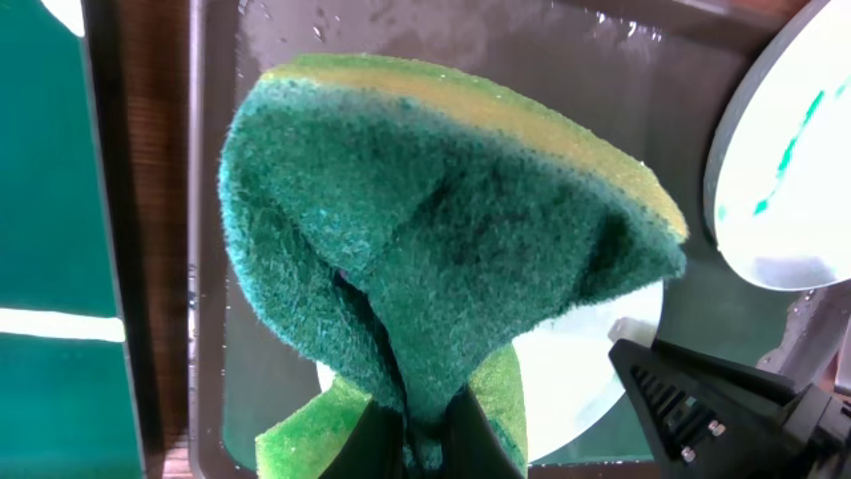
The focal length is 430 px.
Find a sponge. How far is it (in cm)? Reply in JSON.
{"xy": [439, 214], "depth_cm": 6.5}
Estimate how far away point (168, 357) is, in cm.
20.6
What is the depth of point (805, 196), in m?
0.246
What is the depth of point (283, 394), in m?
0.229
